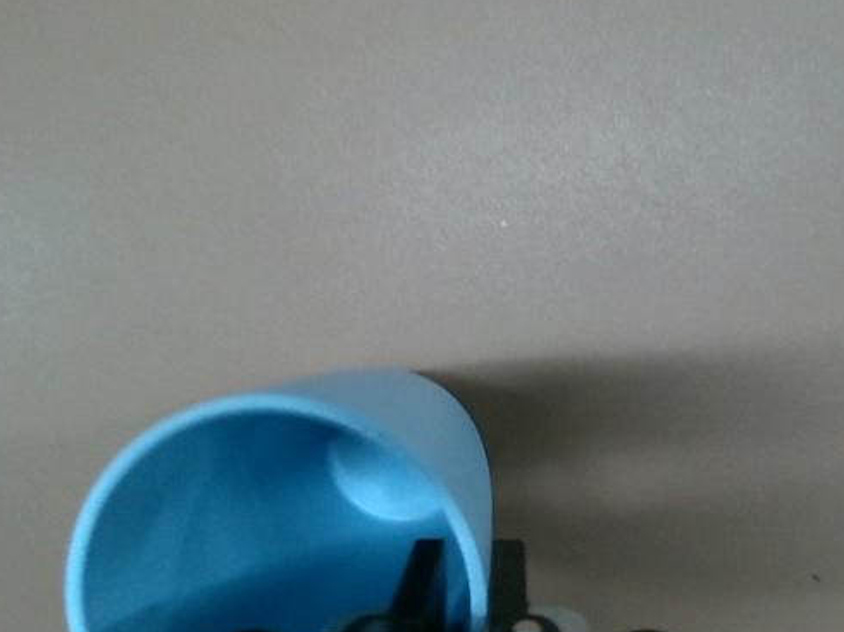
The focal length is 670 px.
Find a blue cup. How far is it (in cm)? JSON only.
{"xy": [271, 510], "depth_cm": 18.8}
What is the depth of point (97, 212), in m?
0.220
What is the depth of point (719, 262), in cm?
20.5
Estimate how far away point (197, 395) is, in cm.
22.3
